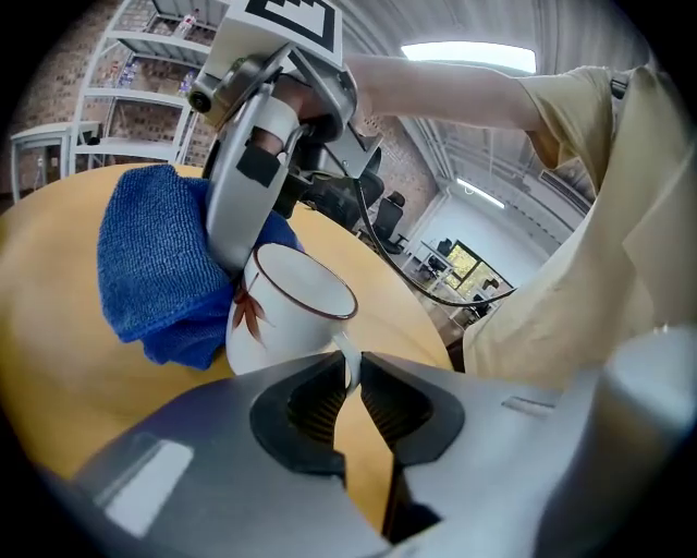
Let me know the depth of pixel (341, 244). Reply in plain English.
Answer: That's 0.48 metres.
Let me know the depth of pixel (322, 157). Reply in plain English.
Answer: I'd say 0.10 metres.
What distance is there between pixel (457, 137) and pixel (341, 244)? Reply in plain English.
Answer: Approximately 3.67 metres.
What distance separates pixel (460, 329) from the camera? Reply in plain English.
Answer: Approximately 2.79 metres.
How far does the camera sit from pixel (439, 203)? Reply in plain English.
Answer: It's 4.07 metres away.
